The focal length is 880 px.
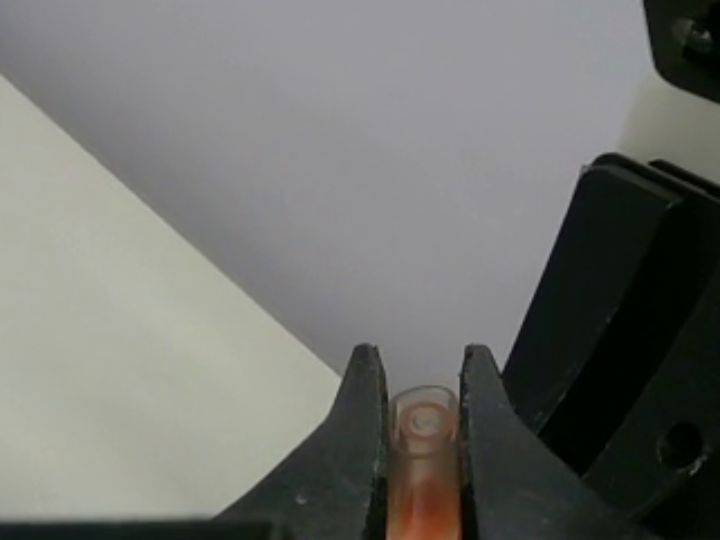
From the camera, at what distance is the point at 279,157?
821 millimetres

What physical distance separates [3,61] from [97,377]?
43.2cm

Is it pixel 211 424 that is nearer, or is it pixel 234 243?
pixel 211 424

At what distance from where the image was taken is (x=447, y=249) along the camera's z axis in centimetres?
80.3

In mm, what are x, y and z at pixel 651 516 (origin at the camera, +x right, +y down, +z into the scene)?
(60, 51, 178)

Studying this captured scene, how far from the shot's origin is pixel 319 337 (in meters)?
0.855

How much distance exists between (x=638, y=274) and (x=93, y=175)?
0.664 m

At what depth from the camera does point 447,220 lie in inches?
31.34

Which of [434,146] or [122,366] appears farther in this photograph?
[434,146]

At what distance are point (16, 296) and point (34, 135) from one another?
0.224 meters

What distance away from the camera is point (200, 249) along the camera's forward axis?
863 mm

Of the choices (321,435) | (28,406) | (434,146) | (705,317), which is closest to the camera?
(321,435)

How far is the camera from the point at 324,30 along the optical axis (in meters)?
0.782

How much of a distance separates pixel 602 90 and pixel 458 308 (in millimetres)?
235

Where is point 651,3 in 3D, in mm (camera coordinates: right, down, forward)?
(60, -55, 174)

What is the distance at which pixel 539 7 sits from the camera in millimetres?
730

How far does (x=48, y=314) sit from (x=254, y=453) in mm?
166

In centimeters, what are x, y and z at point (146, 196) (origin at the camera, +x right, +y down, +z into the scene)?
(-20.3, -7.1, 86.4)

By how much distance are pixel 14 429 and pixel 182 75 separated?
423mm

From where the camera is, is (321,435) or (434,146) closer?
(321,435)

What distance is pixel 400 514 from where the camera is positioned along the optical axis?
130 mm

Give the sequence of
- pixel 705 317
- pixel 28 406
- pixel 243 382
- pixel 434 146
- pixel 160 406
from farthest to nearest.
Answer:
pixel 434 146, pixel 243 382, pixel 160 406, pixel 28 406, pixel 705 317

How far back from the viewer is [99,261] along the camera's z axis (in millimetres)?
680
